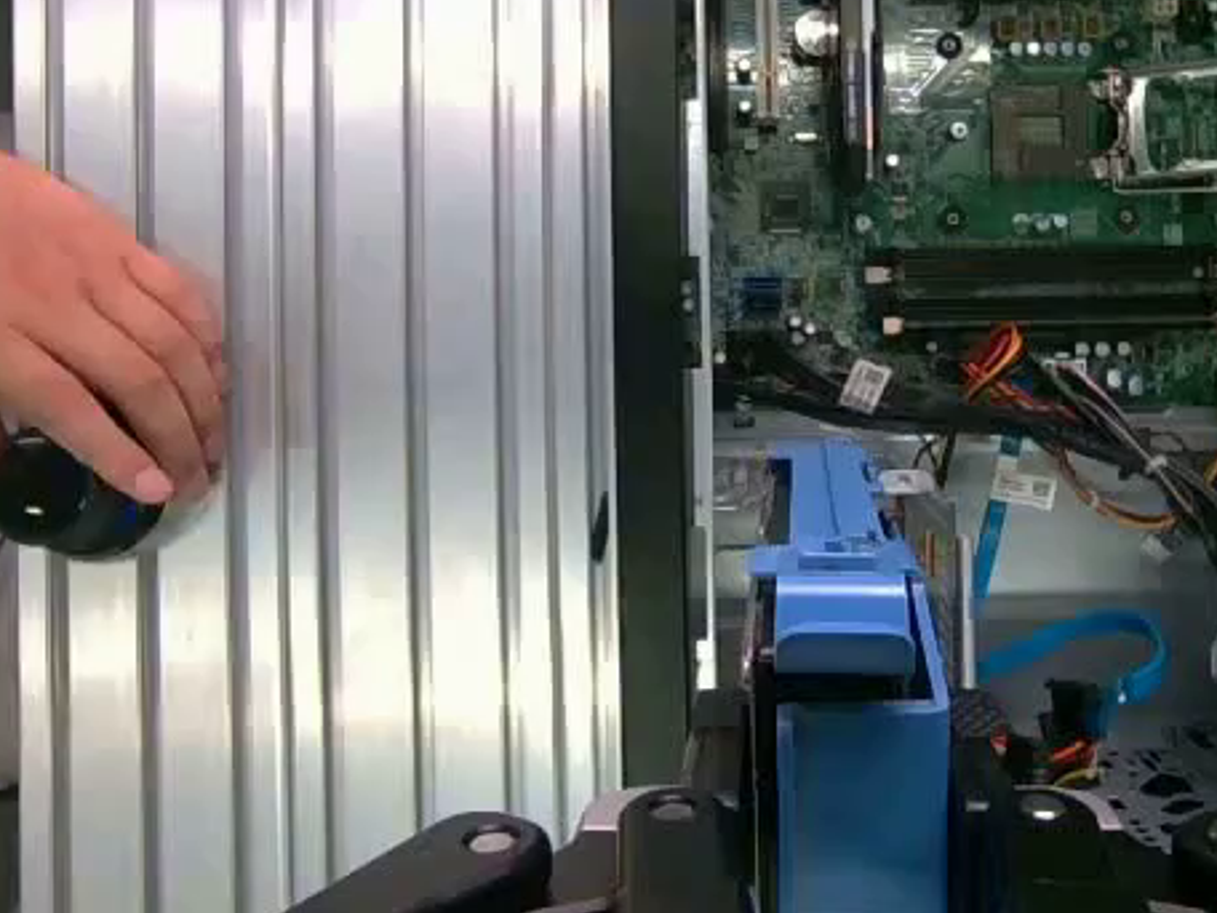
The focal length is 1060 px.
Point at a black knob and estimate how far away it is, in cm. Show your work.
Location: (57, 495)
Edge pixels: (39, 547), (86, 469)
Apparent size = sqrt((86 - 39)^2 + (547 - 469)^2) = 91 px
Real size ≈ 3.4 cm
Distance from the camera = focal length * real size / apparent size = 1060 * 3.4 / 91 = 39.6 cm
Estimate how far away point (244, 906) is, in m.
0.463
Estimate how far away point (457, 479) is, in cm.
46.9
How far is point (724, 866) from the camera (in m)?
0.098
